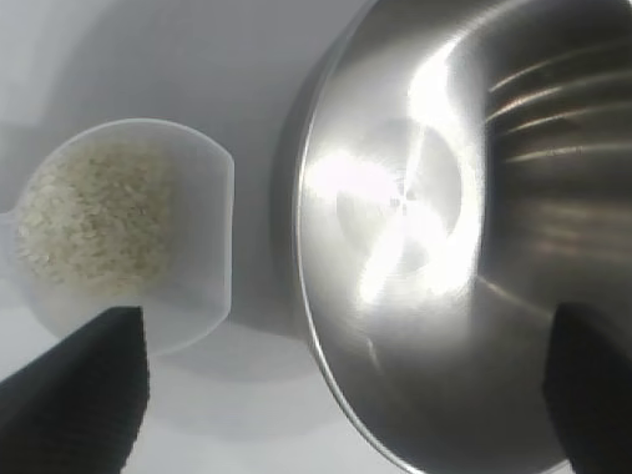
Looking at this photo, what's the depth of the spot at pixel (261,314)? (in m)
About 0.313 m.

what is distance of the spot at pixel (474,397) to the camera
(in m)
About 0.314 m.

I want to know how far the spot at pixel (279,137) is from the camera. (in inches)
About 12.0 in.

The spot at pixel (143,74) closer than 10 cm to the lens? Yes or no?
No.

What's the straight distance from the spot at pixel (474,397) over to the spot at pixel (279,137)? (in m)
About 0.156 m.

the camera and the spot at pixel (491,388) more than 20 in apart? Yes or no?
No.

